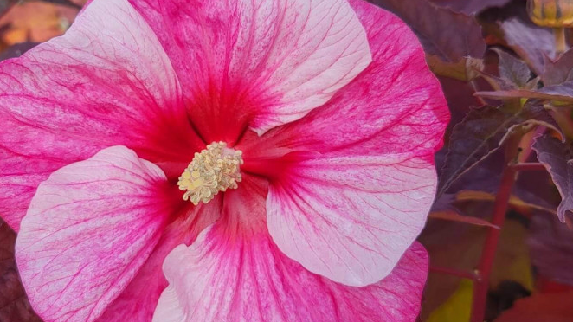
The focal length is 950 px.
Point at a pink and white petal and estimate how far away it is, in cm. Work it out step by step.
Position in the image: (357, 163)
Opposite edges: (313, 269), (409, 30)
Apparent span = sqrt((409 - 313)**2 + (269 - 30)**2) = 258 px
Real span ~ 10.1 cm
Distance from the camera = focal length * real span / apparent span = 950 * 10.1 / 258 = 37.2 cm
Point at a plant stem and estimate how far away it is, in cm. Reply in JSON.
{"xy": [479, 310], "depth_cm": 44.8}
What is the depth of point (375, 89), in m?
0.375
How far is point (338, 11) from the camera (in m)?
0.362
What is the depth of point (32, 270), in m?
0.367
